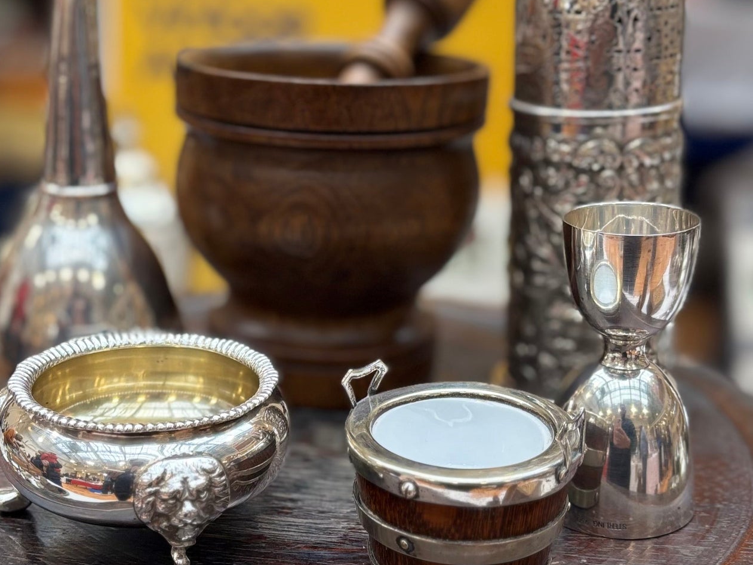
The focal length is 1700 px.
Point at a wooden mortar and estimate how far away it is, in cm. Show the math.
Location: (326, 202)
Endpoints: (306, 46), (342, 406)
Span in the image = √((342 - 306)² + (406 - 46)²) = 362 px
Real span ≈ 10.7 cm
Depth = focal length · real span / span in the image = 1700 · 10.7 / 362 = 50.2 cm
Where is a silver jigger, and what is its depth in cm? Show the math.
Location: (629, 375)
Endpoints: (629, 202), (631, 539)
Span in the image = √((631 - 629)² + (539 - 202)²) = 337 px
Real span ≈ 8.9 cm
Depth = focal length · real span / span in the image = 1700 · 8.9 / 337 = 44.9 cm
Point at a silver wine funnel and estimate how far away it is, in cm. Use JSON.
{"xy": [68, 215], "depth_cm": 51.8}
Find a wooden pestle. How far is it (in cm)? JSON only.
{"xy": [423, 2], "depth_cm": 54.6}
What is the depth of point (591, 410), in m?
0.448
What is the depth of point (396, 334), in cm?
53.3
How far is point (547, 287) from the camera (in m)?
0.517
